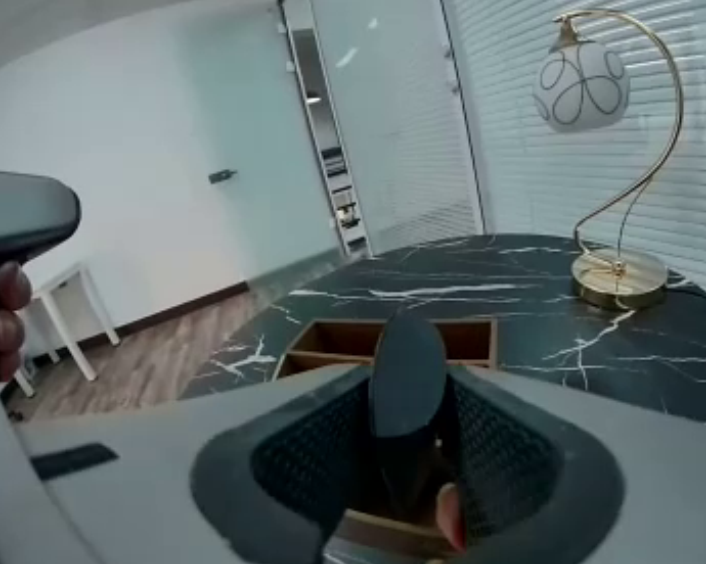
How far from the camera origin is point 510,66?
1.657 ft

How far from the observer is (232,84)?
2.179m

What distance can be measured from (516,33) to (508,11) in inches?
2.17

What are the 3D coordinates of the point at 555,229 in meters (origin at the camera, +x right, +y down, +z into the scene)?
(0.468, -0.107, 0.611)

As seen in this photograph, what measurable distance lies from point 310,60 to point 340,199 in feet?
4.247

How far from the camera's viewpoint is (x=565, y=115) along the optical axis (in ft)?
0.949

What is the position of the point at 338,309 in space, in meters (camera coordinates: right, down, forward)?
(-0.028, 0.053, 0.605)

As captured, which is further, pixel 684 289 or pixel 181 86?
pixel 181 86

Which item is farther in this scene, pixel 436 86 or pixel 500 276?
pixel 436 86

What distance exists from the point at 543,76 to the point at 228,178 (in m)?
2.573

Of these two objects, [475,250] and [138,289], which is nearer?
[475,250]

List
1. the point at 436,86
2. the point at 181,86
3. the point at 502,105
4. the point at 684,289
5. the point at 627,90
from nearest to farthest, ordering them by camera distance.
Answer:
the point at 627,90
the point at 684,289
the point at 502,105
the point at 436,86
the point at 181,86

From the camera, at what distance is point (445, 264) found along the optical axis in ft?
2.119

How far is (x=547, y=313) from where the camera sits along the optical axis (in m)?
0.403

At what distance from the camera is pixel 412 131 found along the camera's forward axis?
3.217 feet

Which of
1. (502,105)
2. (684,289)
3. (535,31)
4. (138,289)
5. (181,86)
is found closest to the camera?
(684,289)

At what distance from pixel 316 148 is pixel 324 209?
1.829ft

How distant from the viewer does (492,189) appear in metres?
0.752

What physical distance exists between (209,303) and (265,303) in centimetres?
58.9

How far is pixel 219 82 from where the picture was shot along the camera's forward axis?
7.046 ft

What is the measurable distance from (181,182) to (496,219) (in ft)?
8.135

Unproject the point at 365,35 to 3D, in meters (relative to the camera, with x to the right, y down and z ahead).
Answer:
(0.007, -0.955, 0.977)

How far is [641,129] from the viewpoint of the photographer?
0.328m
